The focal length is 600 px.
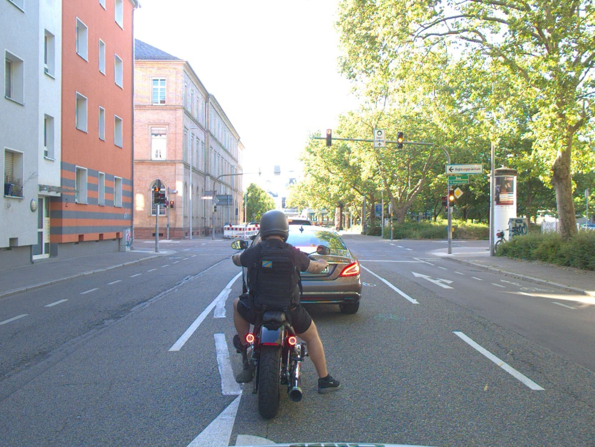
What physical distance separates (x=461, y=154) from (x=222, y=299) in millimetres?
41080

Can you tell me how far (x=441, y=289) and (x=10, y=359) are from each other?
9641 mm

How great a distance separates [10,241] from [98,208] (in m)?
7.78

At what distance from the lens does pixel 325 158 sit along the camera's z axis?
74369 mm

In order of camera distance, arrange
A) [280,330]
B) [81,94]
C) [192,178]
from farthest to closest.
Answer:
[192,178] > [81,94] > [280,330]

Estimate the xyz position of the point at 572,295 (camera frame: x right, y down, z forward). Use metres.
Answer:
(6.22, 1.55, 13.52)

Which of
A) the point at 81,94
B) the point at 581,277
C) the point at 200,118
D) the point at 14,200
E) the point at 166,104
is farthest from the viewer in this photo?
the point at 200,118

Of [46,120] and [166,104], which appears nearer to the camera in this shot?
[46,120]

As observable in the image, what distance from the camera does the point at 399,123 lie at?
4906cm

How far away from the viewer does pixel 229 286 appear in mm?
14473

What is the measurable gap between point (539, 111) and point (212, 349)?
16773 mm

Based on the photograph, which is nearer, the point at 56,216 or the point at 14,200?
the point at 14,200

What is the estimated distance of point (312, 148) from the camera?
74.8m

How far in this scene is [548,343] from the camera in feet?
25.8

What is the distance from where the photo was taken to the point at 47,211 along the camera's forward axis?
2165cm

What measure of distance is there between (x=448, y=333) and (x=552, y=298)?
549 centimetres

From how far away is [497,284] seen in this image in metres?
15.6

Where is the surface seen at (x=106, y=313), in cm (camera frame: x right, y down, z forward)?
(-331, 148, 1044)

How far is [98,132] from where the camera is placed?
2592 cm

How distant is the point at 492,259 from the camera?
24348 millimetres

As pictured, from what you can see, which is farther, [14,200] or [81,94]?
[81,94]

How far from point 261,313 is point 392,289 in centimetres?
905

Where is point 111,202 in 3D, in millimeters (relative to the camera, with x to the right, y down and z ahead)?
(-8544, -900, 27695)
